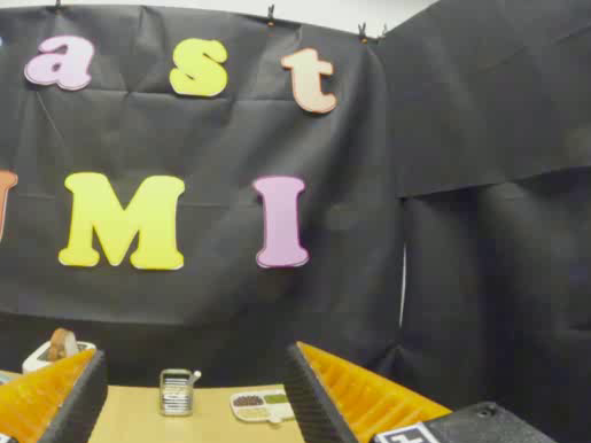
* **distance between the white container at pixel (57,349) and the small white dish at pixel (262,405) (cm):** 47.2
* **distance to point (64,41) minus distance to the small white dish at pixel (262,405) (cm):** 18.9
* **point (332,108) ↔ point (275,348) distance (cm):** 89.0
* **distance camera to the white container at pixel (57,349) (cm):** 60.0
